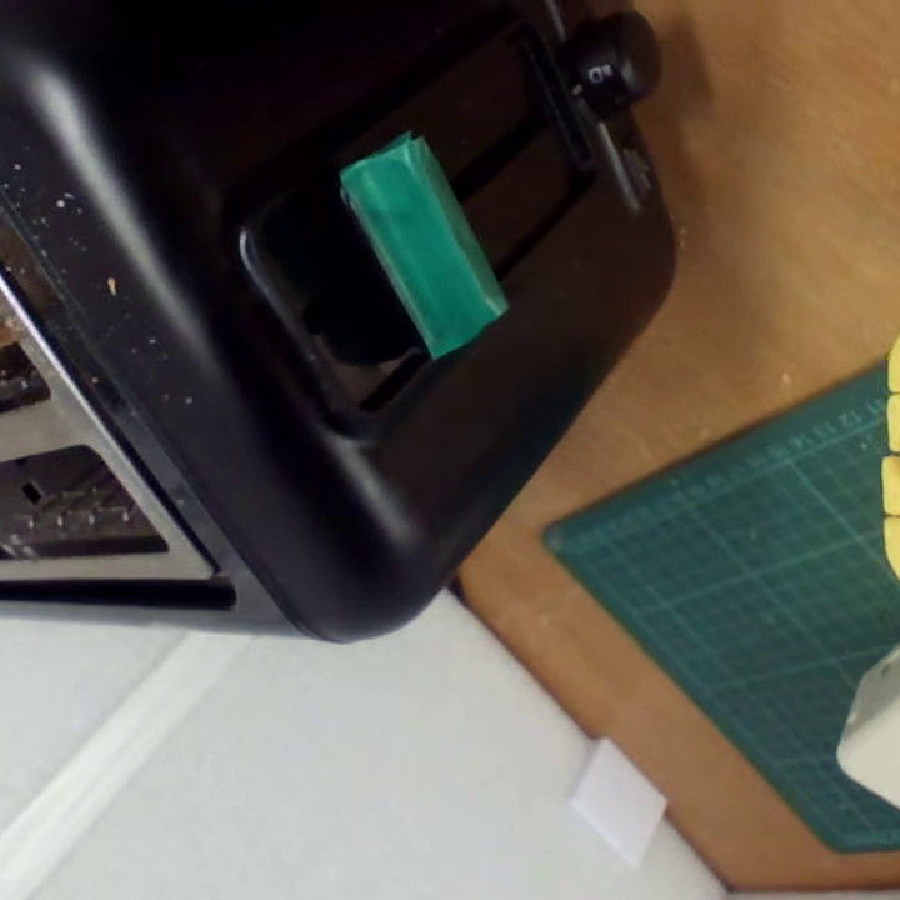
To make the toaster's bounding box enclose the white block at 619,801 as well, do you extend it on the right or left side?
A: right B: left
A

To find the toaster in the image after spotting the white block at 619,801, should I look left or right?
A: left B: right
A

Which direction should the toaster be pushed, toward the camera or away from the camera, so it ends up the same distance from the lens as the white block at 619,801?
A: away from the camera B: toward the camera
A

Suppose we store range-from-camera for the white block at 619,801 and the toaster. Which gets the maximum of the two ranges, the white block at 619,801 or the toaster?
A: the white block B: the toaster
A

